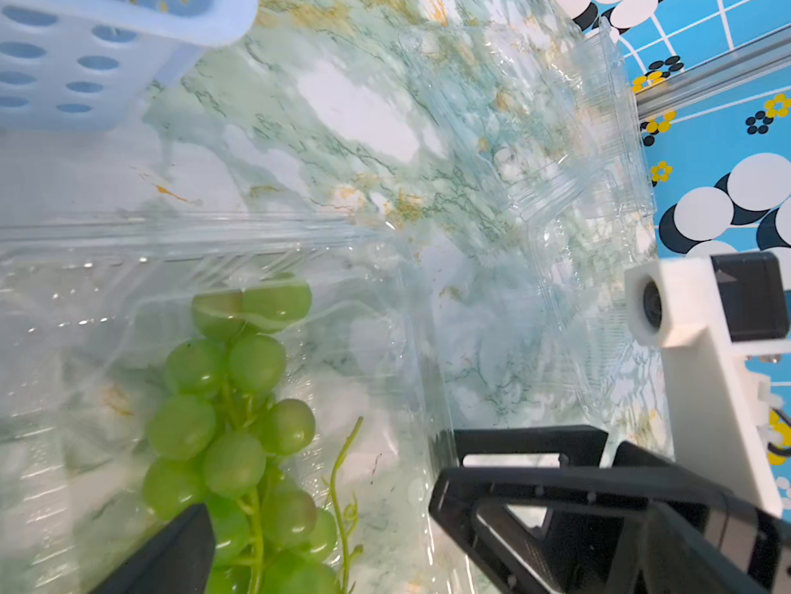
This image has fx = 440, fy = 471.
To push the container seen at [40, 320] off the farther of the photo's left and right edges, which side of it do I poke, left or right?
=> Left.
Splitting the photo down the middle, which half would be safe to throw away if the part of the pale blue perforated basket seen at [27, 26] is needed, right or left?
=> Right.
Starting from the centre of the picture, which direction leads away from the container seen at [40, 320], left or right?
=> Right.
